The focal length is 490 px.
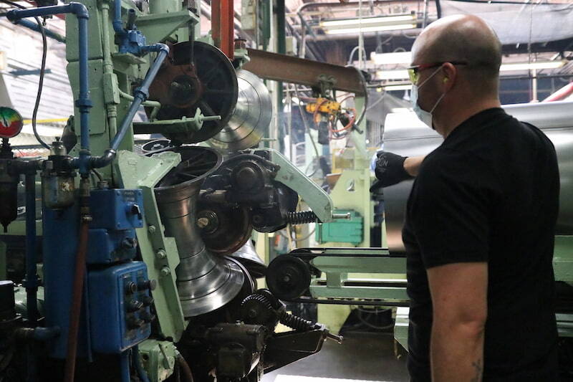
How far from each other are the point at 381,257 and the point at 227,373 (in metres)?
0.93

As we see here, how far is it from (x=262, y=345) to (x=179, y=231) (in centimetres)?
71

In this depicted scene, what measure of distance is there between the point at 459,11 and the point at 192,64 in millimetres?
3936

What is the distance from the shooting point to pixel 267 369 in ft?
9.38

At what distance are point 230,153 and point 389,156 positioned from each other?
1.15 meters

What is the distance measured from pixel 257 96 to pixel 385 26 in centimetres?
399

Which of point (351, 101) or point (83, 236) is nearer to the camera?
point (83, 236)

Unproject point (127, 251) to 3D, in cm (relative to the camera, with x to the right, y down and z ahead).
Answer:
(-63, 24, 193)

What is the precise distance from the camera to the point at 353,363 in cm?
481

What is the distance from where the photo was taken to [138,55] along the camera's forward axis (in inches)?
84.6

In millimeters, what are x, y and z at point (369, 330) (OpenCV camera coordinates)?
(1000, 1680, 5918)

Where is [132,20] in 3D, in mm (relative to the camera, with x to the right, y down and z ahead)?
(-667, -740, 2125)

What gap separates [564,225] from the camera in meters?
2.10

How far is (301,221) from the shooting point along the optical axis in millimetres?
2730

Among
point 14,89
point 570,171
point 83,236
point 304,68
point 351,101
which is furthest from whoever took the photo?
point 351,101

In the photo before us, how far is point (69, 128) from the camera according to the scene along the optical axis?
2.54 m

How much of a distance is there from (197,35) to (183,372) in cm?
179

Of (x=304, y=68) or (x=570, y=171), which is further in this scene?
(x=304, y=68)

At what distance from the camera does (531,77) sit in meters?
7.31

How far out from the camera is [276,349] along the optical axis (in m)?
2.72

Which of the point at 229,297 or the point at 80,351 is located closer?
the point at 80,351

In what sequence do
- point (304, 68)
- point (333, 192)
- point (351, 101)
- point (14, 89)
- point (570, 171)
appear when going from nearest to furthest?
point (570, 171), point (304, 68), point (333, 192), point (14, 89), point (351, 101)

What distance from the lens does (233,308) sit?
8.77 ft
